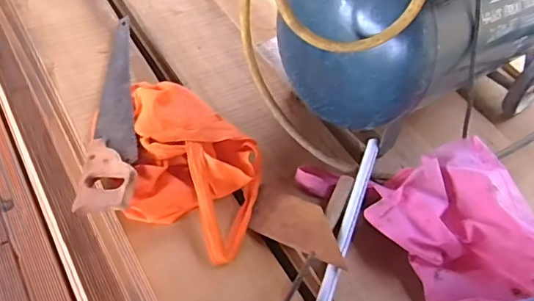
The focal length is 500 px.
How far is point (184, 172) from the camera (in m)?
0.787
